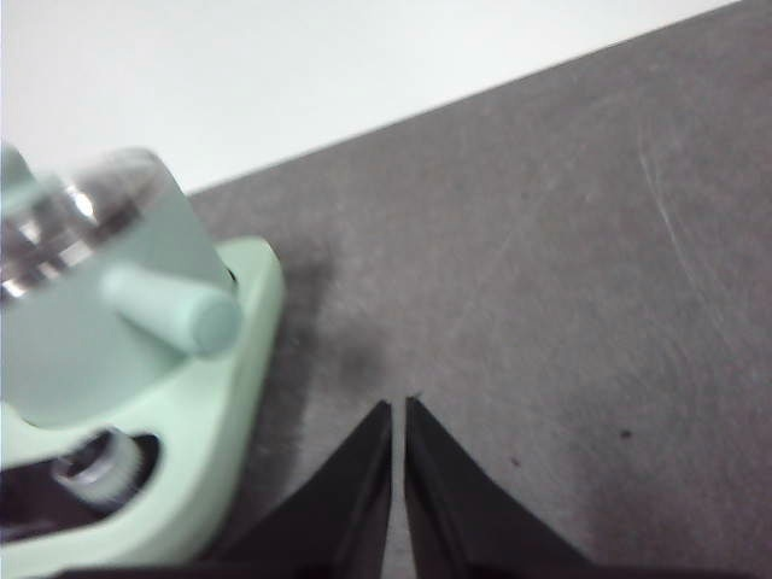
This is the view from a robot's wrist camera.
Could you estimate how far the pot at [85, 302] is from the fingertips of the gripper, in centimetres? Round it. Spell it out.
twenty-two centimetres

